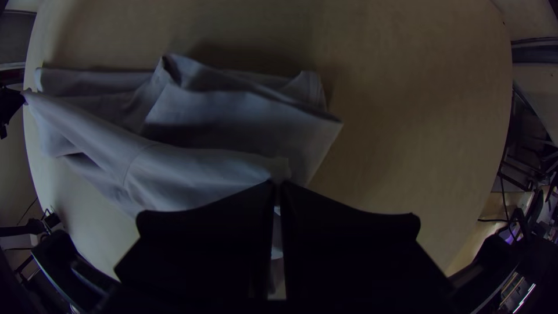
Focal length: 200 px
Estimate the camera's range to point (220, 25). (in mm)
I'd estimate 149 millimetres.

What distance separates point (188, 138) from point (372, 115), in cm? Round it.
Close to 15 centimetres.

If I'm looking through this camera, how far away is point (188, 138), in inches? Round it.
5 inches from the camera.

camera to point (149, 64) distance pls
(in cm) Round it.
Approximately 16 centimetres.

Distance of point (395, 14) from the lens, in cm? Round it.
I'd say 14 centimetres.

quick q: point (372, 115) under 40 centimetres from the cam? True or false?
true

